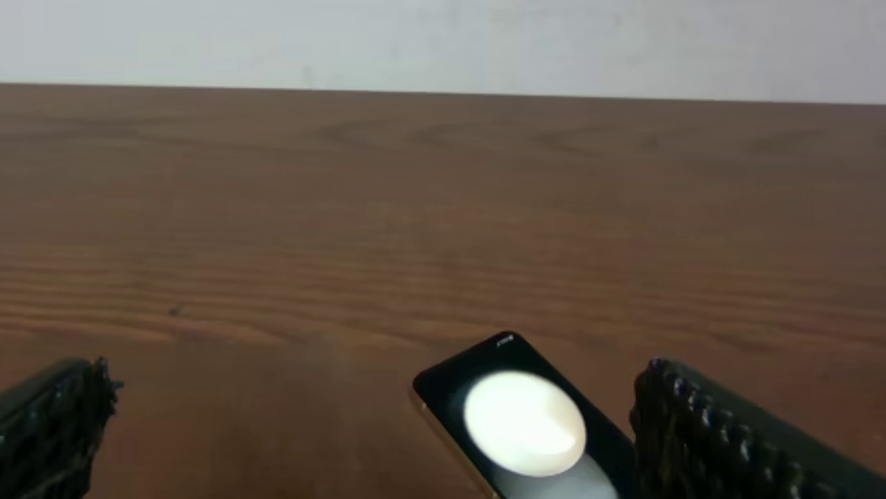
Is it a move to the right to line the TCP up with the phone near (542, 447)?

yes

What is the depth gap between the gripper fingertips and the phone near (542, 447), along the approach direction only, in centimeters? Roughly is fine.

around 11 centimeters

